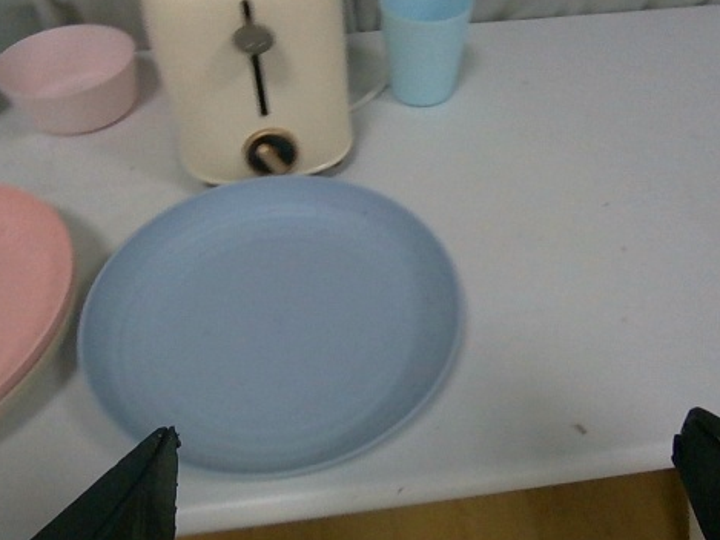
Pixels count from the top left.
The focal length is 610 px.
- Quick one: how much further out is the point at 353,22 than the point at 435,350? In m, please.
- ~0.271 metres.
- Which of these is closer to the viewer: the point at 633,401 or the point at 507,79?
- The point at 633,401.
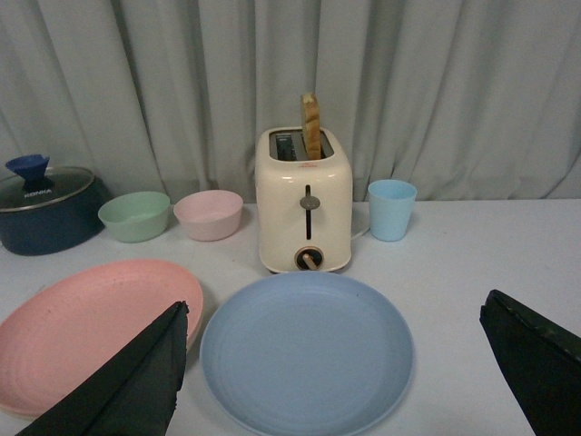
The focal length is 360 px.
- Quick one: how much further out is the point at 210,208 than the point at 275,186? In m, please.
- ~0.220 metres.
- Which of these is closer to the viewer: the point at 510,322 or the point at 371,78?
- The point at 510,322.
